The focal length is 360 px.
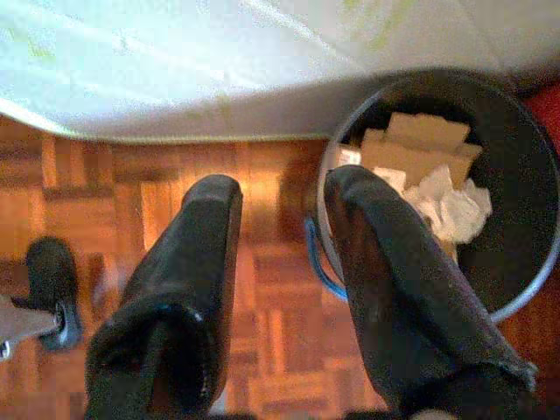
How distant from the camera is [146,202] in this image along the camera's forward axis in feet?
2.154

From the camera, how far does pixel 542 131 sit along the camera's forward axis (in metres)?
0.427

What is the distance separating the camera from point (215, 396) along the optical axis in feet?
0.231

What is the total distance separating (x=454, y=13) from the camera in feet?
1.028

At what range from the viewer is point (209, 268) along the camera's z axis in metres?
0.063

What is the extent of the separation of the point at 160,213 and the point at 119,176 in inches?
4.00

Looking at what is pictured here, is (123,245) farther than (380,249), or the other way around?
(123,245)

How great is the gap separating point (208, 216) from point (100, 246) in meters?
0.664

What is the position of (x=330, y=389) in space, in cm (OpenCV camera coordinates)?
(10.2, 35.9, 69.8)

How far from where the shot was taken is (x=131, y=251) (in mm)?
655

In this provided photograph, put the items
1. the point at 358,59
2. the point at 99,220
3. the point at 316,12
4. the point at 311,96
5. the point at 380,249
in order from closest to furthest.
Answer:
the point at 380,249 < the point at 316,12 < the point at 358,59 < the point at 311,96 < the point at 99,220

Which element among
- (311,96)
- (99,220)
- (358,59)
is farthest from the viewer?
(99,220)

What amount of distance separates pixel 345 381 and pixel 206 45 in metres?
0.648

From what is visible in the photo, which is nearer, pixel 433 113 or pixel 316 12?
pixel 316 12

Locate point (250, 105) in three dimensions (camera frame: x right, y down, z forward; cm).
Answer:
(-3.9, -14.4, 48.9)

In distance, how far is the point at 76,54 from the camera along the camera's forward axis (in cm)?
33.5

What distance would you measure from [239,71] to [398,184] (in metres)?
0.283

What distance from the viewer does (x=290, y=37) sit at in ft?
1.089

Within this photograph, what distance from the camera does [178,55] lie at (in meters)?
0.351

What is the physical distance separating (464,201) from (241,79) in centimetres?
35.4

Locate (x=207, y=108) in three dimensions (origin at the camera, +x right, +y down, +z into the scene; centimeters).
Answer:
(-9.9, -14.0, 48.8)

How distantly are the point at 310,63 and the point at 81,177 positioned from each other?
0.488m
